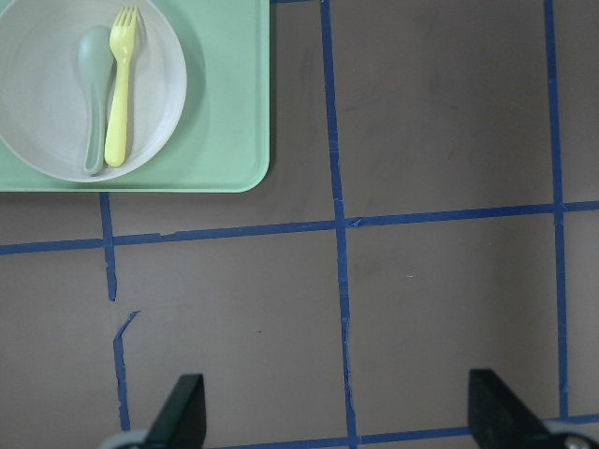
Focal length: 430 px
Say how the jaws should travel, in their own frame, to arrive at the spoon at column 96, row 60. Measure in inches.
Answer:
left: 8.7 in, up: 7.7 in and forward: 11.7 in
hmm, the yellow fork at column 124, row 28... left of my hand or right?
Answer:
left
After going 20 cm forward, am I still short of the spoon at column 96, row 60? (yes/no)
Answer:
yes
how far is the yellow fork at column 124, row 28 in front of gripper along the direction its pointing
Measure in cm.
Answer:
29.0 cm
